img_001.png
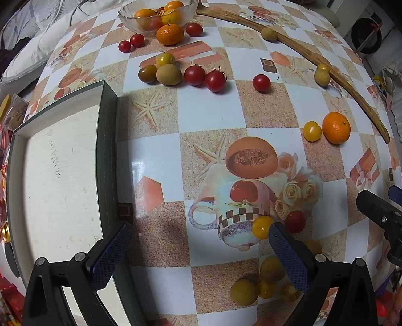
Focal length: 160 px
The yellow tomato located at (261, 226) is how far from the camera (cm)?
12.6
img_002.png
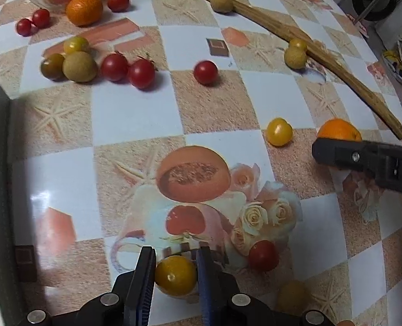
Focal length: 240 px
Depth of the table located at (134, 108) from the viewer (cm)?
17.6
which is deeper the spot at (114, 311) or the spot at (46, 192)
spot at (46, 192)
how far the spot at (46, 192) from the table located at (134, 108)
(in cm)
9.0
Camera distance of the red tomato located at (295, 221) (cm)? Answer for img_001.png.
12.4
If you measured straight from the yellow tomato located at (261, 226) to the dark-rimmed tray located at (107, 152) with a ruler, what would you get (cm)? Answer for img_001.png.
15.5
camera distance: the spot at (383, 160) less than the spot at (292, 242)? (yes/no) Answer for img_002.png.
Yes
